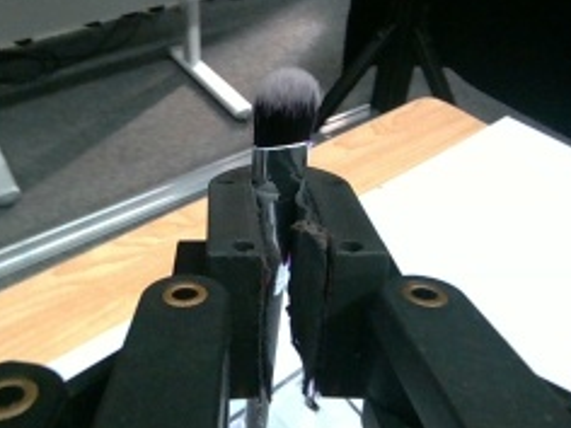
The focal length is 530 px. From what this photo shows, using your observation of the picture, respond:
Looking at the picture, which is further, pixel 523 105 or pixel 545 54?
pixel 523 105

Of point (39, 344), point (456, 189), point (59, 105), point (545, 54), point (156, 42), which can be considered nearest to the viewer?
point (39, 344)

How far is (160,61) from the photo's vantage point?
6.040ft

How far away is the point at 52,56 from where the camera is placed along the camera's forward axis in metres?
1.822

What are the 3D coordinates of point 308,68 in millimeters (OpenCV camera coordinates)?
(76, -517, 1867)

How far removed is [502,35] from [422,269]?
1.106 m

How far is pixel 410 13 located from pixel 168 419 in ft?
5.045

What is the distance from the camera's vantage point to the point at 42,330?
375mm

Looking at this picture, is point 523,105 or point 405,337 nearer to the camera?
point 405,337

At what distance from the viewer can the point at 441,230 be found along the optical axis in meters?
0.461

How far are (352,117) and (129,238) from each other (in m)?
1.322

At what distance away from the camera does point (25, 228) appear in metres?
1.222

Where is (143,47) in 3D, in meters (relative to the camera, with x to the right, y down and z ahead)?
(-0.537, -0.633, 1.912)

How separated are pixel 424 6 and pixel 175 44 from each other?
92.8cm

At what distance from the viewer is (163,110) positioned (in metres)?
1.619

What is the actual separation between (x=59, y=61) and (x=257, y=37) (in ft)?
2.477

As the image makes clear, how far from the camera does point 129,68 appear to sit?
1.790 metres

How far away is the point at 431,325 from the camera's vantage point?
70mm

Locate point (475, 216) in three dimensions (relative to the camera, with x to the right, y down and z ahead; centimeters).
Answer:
(16.2, 0.1, 47.7)

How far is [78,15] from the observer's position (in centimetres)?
147.5

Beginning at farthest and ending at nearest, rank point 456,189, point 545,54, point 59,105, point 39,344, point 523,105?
point 59,105 > point 523,105 > point 545,54 > point 456,189 > point 39,344

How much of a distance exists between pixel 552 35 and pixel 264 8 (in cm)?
129.5

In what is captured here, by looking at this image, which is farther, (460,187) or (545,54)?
(545,54)
